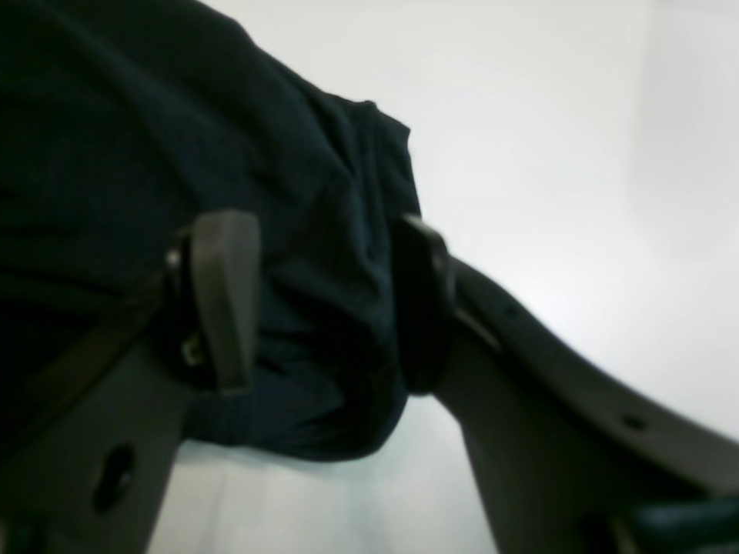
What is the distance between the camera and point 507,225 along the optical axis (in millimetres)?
222

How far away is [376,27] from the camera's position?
0.217 metres

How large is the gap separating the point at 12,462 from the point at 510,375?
6.8cm

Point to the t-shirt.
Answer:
(330, 307)

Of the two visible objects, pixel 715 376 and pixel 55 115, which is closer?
pixel 55 115

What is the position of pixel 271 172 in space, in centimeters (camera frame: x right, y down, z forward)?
(-3.7, -3.9, 15.6)

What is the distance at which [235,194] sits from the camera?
0.154 metres

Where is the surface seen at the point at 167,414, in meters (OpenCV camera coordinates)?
(-0.041, 0.028, 0.081)

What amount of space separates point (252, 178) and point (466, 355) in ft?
0.365

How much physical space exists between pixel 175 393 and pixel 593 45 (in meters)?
0.282

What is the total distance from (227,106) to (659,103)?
243 millimetres

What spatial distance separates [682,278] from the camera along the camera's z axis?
24.6 cm

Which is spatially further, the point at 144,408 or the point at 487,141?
the point at 487,141

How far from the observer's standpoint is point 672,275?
24.4 centimetres

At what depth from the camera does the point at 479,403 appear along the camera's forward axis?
0.079 m

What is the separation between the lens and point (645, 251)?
0.793ft

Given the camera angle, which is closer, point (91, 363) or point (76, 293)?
point (91, 363)

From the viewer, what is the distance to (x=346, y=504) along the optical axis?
0.597 ft
